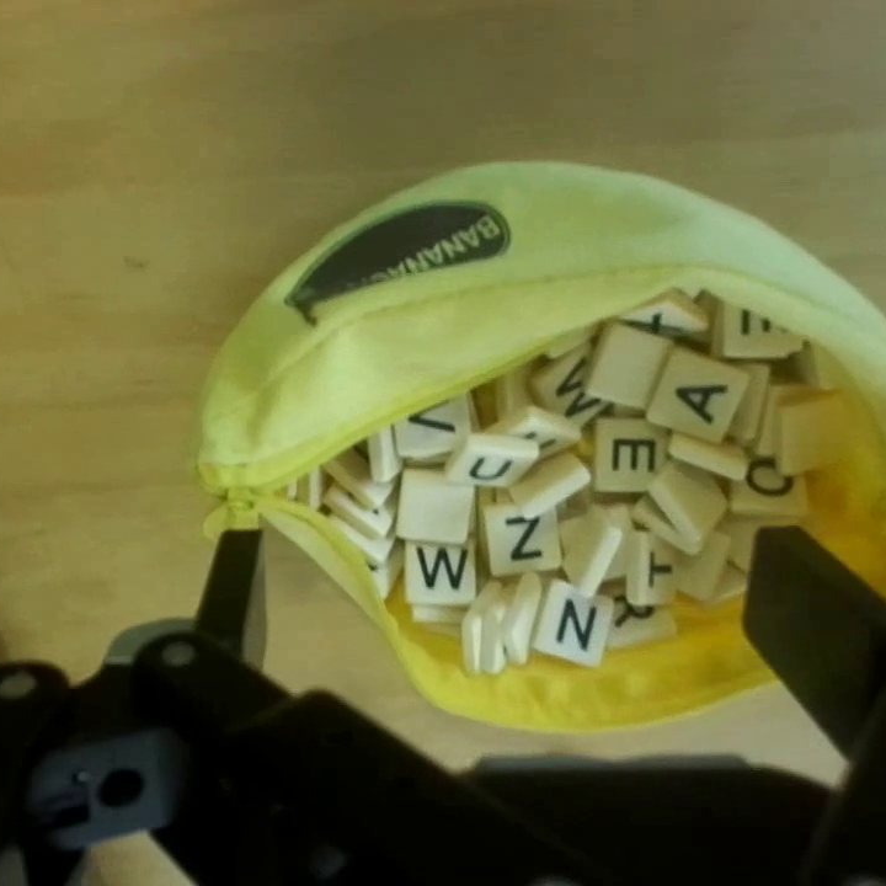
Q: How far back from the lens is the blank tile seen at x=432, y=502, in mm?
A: 231
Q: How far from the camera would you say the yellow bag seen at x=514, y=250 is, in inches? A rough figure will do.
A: 8
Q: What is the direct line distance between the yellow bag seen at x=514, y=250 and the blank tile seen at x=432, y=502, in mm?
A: 69
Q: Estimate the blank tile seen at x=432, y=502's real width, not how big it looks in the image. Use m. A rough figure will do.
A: 0.02
